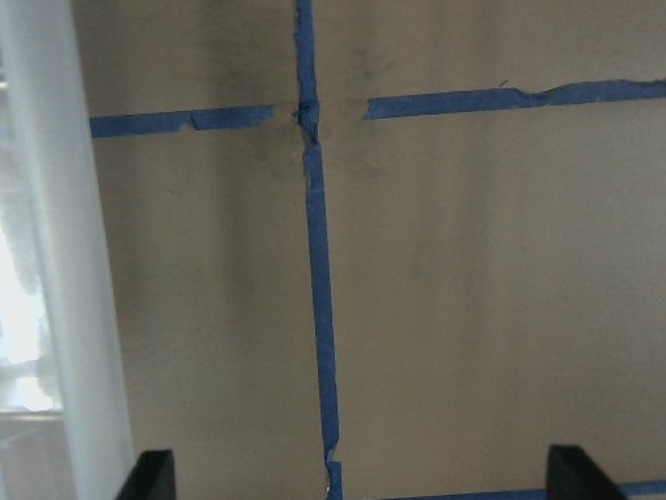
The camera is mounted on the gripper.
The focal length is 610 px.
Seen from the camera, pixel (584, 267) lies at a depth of 13 inches.
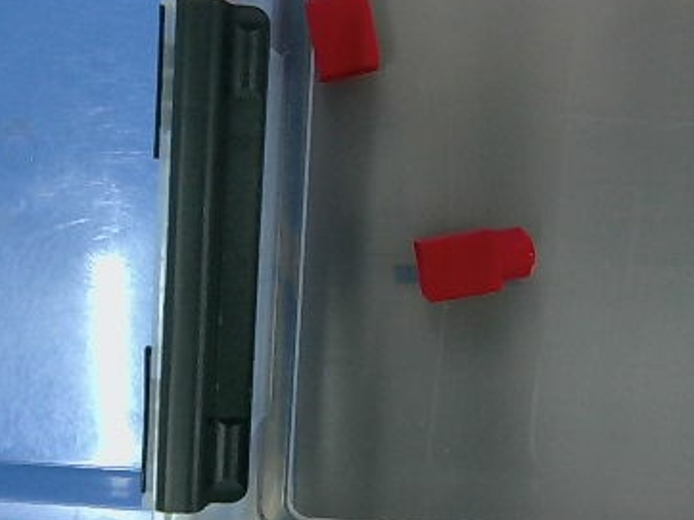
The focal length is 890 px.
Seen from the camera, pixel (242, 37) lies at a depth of 12 inches.
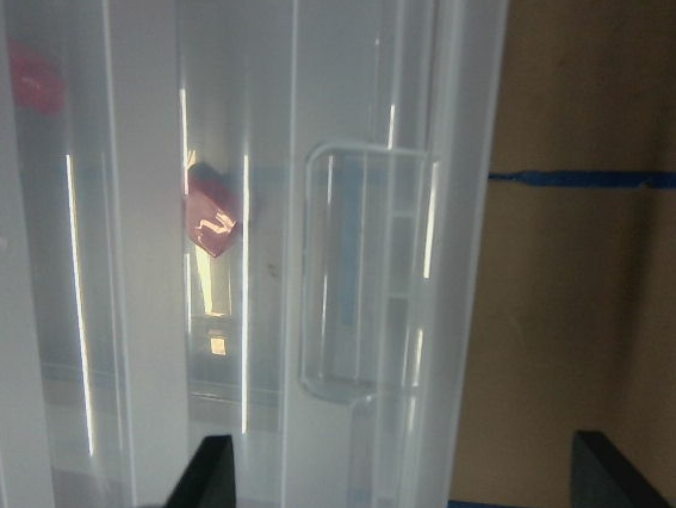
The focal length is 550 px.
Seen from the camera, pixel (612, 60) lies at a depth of 12 inches.
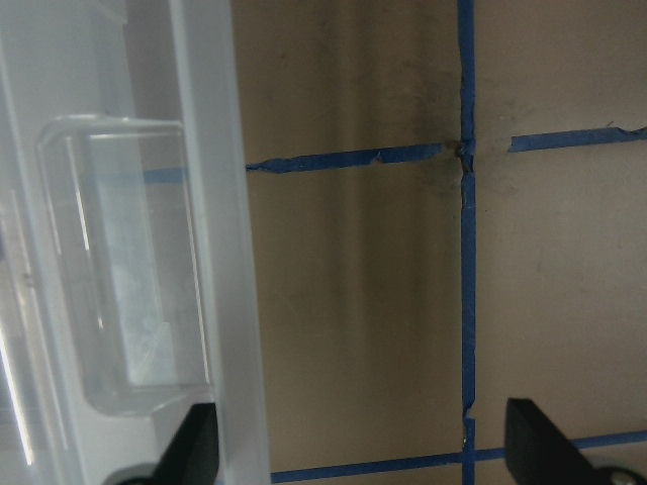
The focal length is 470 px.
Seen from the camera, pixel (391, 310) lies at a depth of 13 inches.
